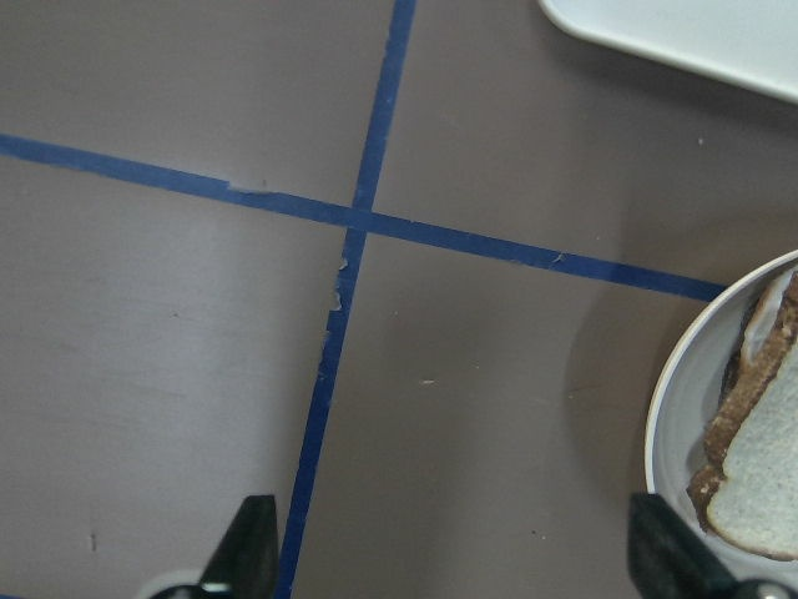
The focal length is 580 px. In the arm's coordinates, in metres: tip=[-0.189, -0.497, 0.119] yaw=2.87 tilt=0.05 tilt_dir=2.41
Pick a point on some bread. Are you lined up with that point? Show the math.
Bread: pixel (743, 493)
Going straight down, the gripper lands at: (415, 377)
Gap right in the image ~ 0.158 m
Gap up in the image ~ -0.057 m
Image right, in the arm's axes = (cos(yaw), sin(yaw)) = (cos(2.87), sin(2.87)) = (-0.963, 0.268)
Image up, in the arm's axes = (-sin(yaw), cos(yaw)) = (-0.268, -0.963)
Move = gap right * image right + gap up * image up = 0.158 * (-0.963, 0.268) + (-0.057) * (-0.268, -0.963) = (-0.137, 0.097) m
Goal = tip + move = (-0.189, -0.497) + (-0.137, 0.097) = (-0.326, -0.400) m
Distance to move = sqrt((-0.137)**2 + 0.097**2) = 0.168 m
Lined up (within 0.02 m)? 0.168 >= 0.02, so no
